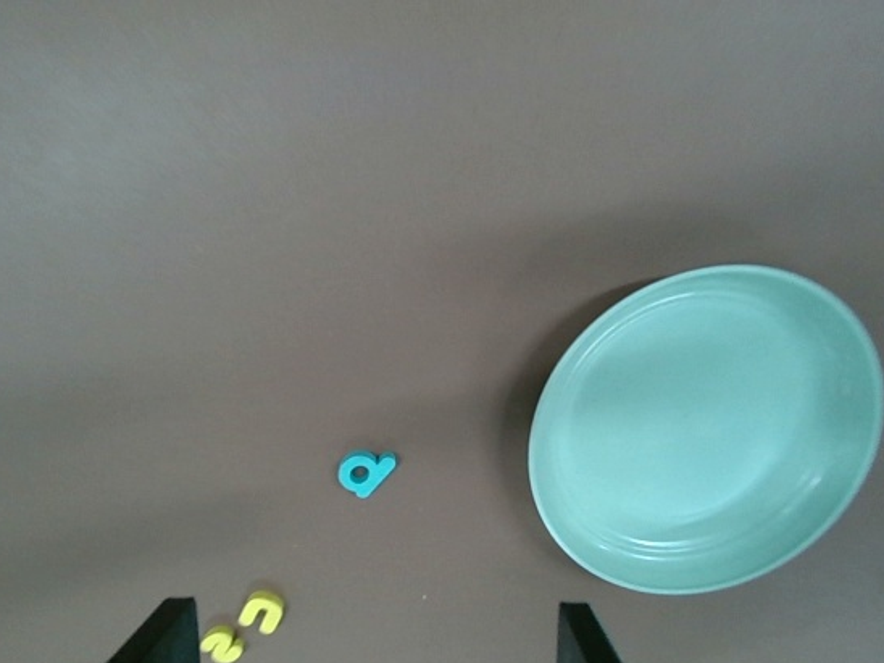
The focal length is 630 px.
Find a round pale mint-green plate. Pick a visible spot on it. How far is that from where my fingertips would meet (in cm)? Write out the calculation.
Where the fingertips would meet: at (383, 617), depth ≈ 16.4 cm
Round pale mint-green plate: at (708, 420), depth ≈ 36.4 cm
Forward = object depth − fingertip depth = 36.4 − 16.4 = 20.0 cm
Right of the fingertips ≈ 17.7 cm
Down from the fingertips ≈ -4.2 cm
Distance = √(forward² + right² + down²) = √(20.0² + 17.7² + (-4.2)²) = 27.0 cm
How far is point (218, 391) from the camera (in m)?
0.350
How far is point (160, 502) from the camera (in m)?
0.372
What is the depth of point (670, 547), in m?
0.387
